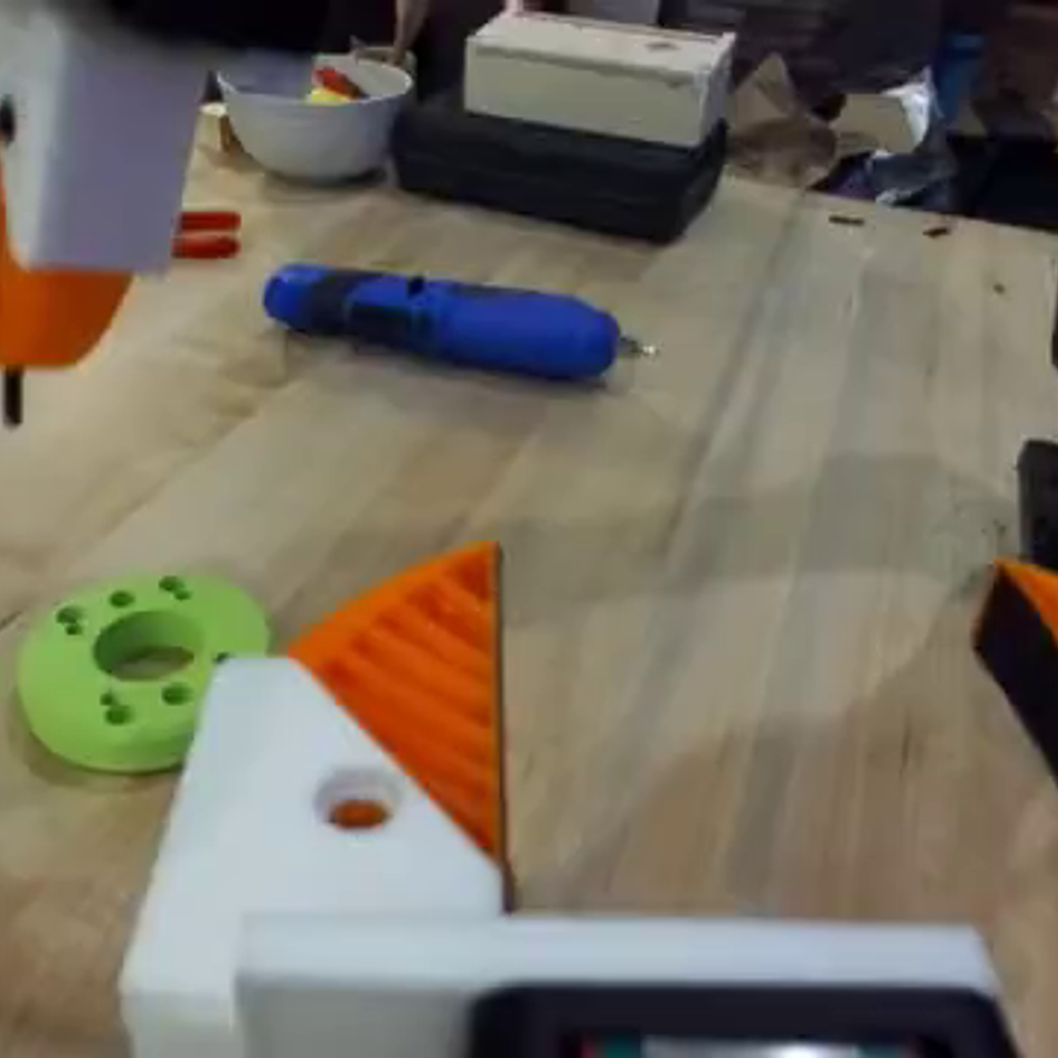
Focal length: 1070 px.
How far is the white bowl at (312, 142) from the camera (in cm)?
81.5
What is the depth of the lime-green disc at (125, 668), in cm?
40.2
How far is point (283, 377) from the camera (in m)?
0.59
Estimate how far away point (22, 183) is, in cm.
22.6
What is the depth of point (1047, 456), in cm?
55.0
